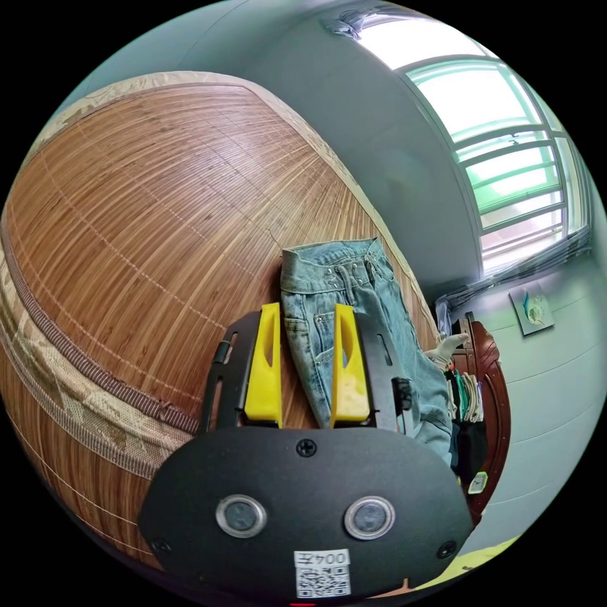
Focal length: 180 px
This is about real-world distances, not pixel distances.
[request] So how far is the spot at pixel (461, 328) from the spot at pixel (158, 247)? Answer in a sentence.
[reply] It's about 233.2 centimetres.
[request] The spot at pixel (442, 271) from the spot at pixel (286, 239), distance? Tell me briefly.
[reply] approx 203.2 centimetres
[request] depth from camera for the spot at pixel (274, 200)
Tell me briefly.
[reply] 22.7 centimetres from the camera.
